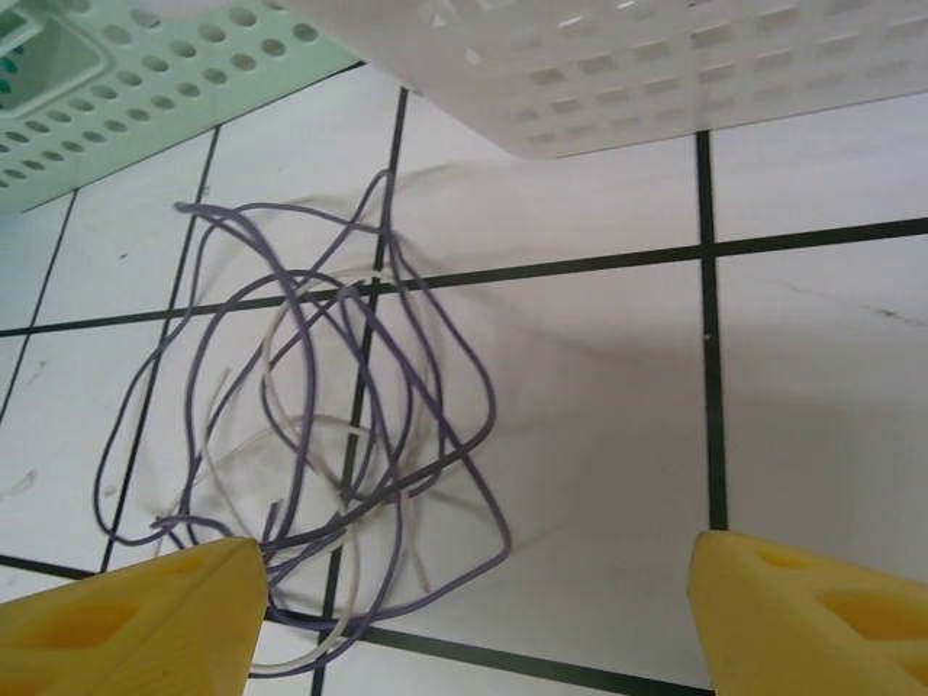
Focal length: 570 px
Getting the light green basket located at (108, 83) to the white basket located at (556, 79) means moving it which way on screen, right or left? Right
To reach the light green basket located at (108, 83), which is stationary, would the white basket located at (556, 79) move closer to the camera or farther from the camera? Farther
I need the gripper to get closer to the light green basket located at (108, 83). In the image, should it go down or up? Up
